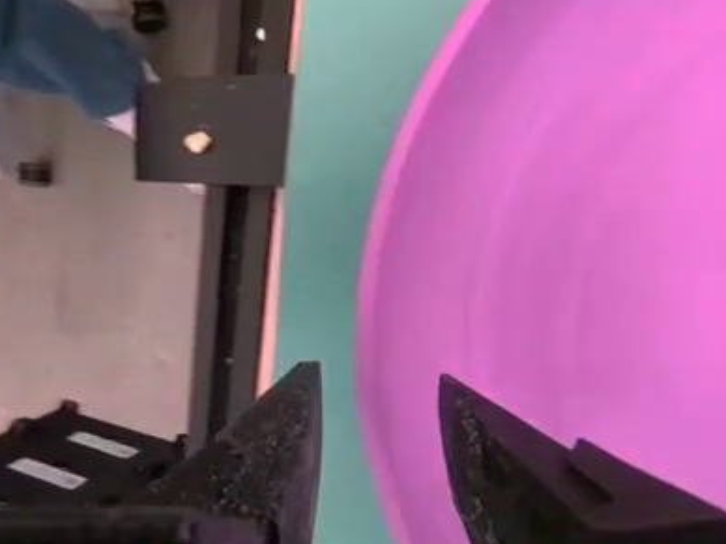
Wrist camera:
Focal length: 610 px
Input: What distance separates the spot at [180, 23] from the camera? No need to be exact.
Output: about 95 cm
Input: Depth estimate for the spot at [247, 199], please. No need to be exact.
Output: about 17 cm
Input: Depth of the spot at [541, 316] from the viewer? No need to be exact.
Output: about 14 cm
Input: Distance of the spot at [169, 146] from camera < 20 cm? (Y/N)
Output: Y
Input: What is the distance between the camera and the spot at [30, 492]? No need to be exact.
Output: about 27 cm
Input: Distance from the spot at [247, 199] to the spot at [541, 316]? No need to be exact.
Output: about 8 cm
